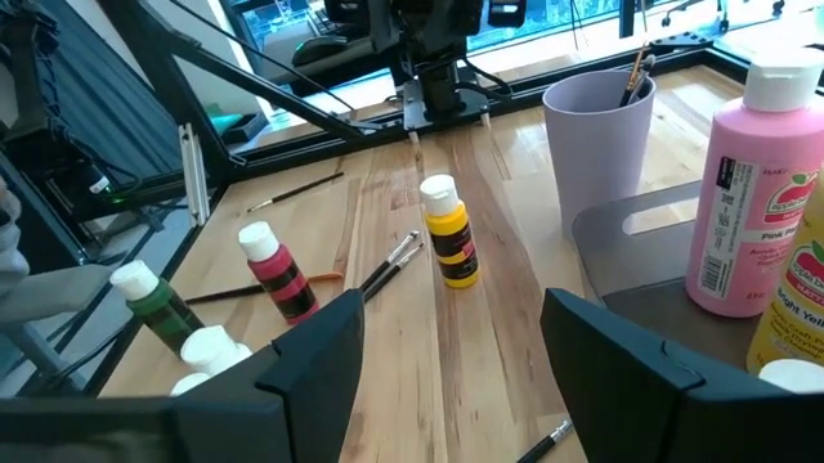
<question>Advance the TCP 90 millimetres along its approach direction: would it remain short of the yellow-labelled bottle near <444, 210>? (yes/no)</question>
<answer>yes</answer>
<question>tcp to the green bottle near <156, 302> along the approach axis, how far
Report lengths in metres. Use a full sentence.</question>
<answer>The axial distance from the jaws to the green bottle near <156, 302> is 0.20 metres.</answer>
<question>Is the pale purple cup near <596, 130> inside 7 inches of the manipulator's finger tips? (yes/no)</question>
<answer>no</answer>
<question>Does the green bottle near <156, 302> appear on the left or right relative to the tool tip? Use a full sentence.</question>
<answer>Aligning the TCP with the green bottle near <156, 302> requires a shift to the left.</answer>
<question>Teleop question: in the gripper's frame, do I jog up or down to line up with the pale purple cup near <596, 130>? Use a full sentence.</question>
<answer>For pointing at the pale purple cup near <596, 130>, the required vertical shift in the tool frame is up.</answer>
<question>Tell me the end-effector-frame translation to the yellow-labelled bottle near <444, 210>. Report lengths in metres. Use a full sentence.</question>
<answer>Using the gripper's own axes, the move from the fingertips to the yellow-labelled bottle near <444, 210> is 0.01 metres to the right, 0.04 metres down and 0.20 metres forward.</answer>
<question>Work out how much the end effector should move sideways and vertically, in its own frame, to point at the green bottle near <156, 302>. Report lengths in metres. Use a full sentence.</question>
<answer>The alignment correction needed for the green bottle near <156, 302> in the gripper frame is 0.23 metres to the left and 0.12 metres down.</answer>
